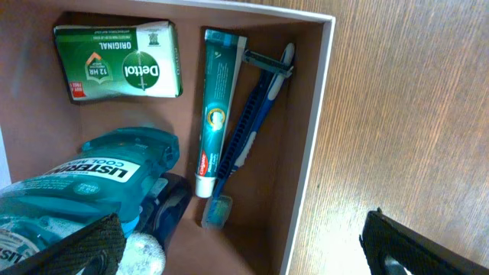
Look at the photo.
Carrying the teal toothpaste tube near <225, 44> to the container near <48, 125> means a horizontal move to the left in the frame.
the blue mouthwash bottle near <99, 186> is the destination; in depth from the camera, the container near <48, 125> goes closer
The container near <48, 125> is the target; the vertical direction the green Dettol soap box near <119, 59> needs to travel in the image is down.
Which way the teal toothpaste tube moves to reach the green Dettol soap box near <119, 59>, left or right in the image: left.
